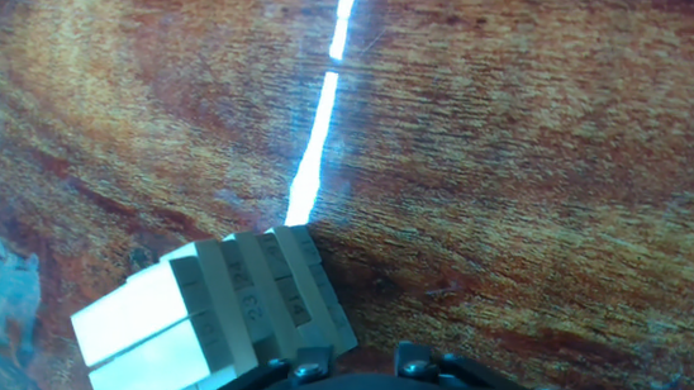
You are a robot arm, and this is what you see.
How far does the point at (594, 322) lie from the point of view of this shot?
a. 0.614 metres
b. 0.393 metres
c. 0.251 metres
c. 0.251 metres
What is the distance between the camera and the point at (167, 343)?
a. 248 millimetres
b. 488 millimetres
a. 248 millimetres
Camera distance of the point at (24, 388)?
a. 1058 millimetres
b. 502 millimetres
b. 502 millimetres
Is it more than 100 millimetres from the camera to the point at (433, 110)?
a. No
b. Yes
b. Yes
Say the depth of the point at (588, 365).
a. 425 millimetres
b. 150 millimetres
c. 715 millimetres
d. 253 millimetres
d. 253 millimetres
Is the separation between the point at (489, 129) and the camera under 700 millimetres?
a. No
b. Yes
b. Yes
